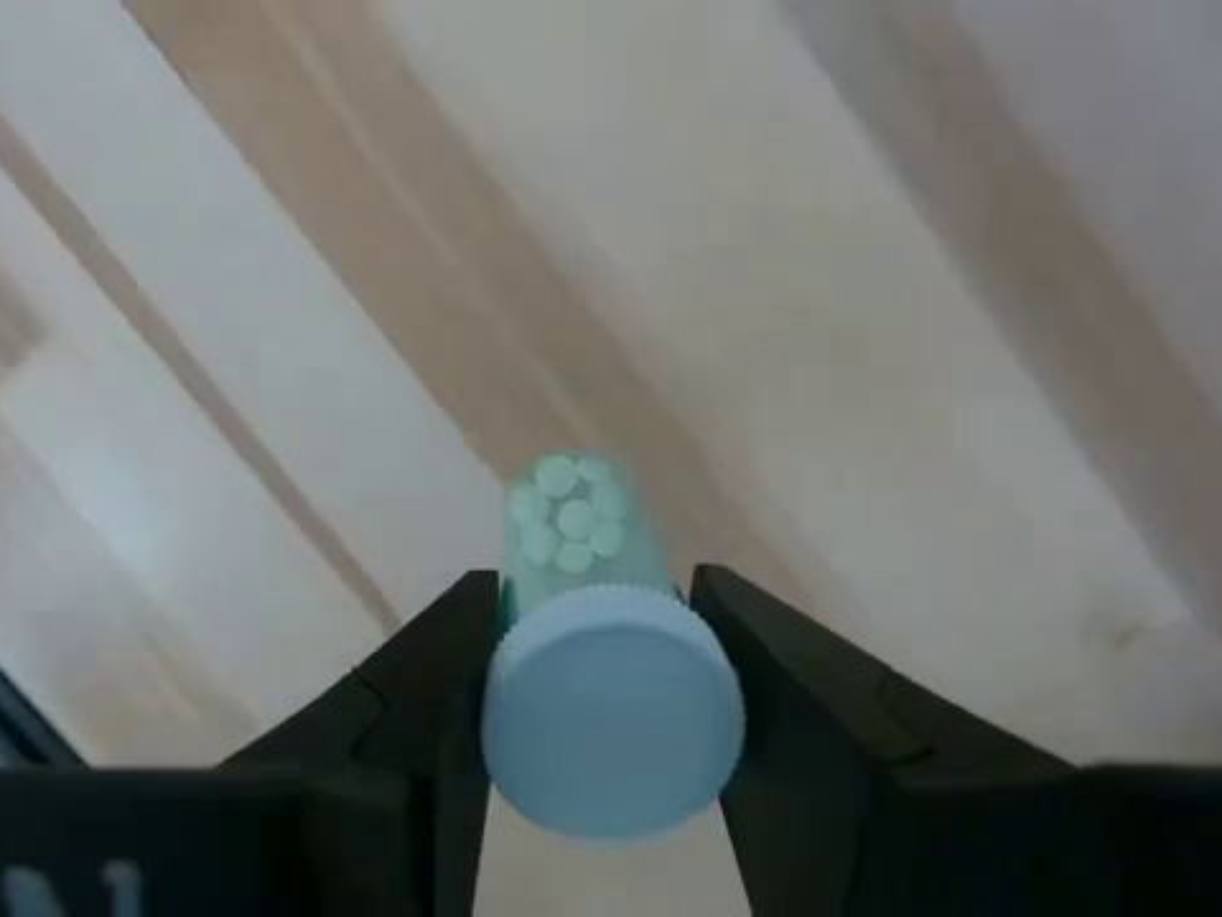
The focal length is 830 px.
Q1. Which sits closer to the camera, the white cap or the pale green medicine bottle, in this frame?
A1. the white cap

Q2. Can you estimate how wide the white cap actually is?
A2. 0.024 metres

